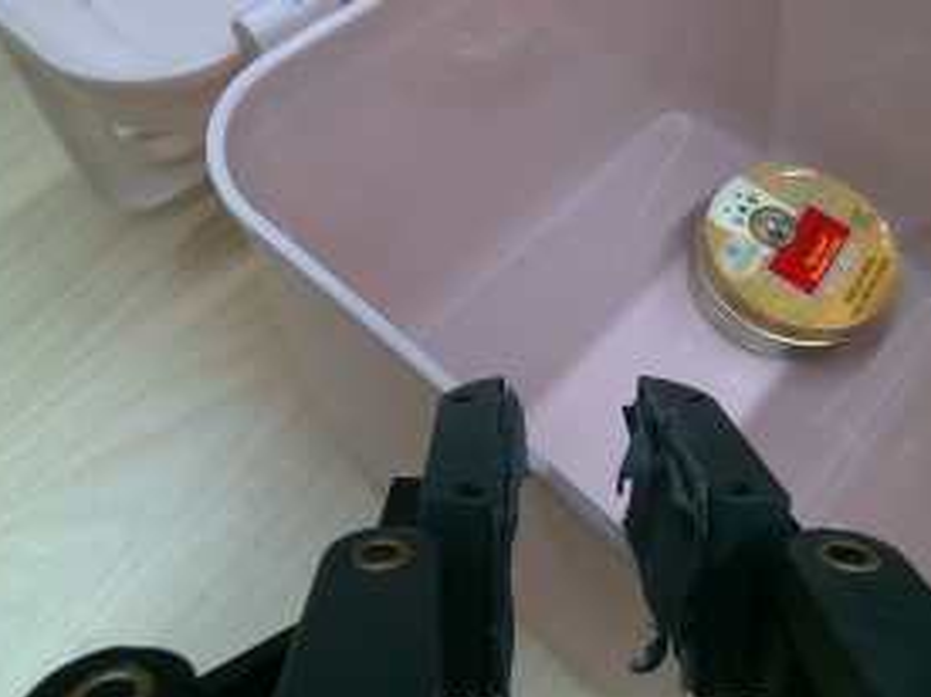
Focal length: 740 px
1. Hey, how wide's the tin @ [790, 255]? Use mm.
About 71 millimetres.
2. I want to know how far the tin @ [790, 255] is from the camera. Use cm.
I'd estimate 25.5 centimetres.
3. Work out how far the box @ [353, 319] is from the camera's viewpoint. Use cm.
That's 10.1 centimetres.
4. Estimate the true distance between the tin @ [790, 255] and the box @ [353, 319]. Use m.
Looks like 0.199 metres.
